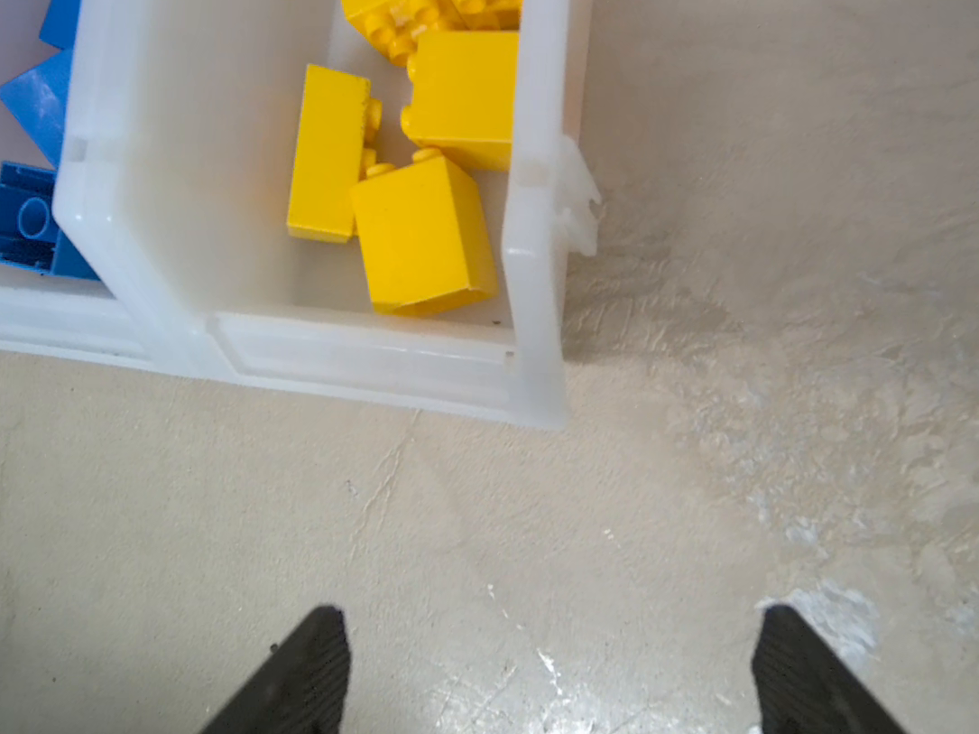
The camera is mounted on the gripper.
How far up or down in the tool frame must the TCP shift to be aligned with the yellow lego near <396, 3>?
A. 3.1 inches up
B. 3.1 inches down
A
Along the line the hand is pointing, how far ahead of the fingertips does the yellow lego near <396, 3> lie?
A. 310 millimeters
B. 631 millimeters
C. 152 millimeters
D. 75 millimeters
C
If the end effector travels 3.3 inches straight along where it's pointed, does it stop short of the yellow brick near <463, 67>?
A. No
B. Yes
B
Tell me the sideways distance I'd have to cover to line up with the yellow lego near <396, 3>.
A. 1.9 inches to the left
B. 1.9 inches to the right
A
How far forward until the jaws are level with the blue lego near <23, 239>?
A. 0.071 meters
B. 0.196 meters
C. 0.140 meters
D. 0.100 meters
C
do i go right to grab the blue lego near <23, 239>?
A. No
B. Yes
A
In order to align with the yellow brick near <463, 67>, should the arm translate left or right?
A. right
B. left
B
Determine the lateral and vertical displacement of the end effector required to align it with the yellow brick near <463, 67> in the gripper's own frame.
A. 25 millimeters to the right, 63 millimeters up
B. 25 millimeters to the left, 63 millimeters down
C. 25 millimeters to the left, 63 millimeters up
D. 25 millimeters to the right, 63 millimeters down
C
